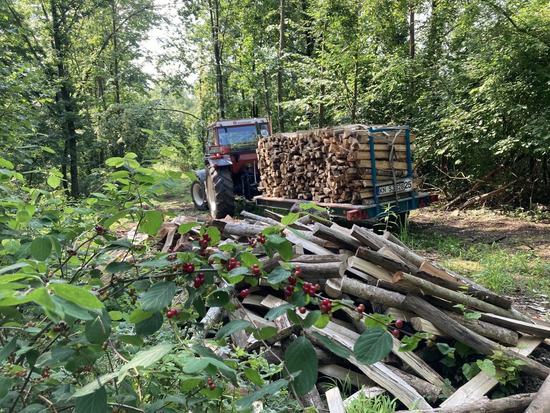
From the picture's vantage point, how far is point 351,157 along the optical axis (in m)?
6.09

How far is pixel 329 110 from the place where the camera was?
15.1 m

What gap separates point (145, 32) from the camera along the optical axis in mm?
22141

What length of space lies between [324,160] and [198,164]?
2534 centimetres

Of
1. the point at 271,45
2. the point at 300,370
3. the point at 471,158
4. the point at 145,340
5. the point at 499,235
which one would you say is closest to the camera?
the point at 300,370

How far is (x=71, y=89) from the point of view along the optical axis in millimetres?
17094

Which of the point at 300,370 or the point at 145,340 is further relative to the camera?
the point at 145,340

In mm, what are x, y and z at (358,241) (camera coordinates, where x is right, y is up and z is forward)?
(844, -350, 3643)

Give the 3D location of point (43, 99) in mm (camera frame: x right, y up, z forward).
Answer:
(-4419, 2044, 6863)

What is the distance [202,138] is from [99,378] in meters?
21.7

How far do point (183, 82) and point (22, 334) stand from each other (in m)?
19.8

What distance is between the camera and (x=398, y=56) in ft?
37.4

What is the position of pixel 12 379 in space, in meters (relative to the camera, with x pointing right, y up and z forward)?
(-0.77, -0.51, 1.05)

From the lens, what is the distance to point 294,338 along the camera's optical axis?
2861 mm

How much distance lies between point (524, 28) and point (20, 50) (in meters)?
14.9

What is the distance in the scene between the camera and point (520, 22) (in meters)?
7.57

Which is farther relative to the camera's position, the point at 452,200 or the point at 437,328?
the point at 452,200

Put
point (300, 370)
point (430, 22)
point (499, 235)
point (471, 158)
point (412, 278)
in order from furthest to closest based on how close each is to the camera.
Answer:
point (430, 22) → point (471, 158) → point (499, 235) → point (412, 278) → point (300, 370)

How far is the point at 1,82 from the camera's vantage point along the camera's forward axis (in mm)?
5219

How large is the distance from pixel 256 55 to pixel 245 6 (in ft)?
25.3

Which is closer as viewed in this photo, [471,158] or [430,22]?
[471,158]

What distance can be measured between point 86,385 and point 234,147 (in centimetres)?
953

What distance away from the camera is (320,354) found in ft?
9.25
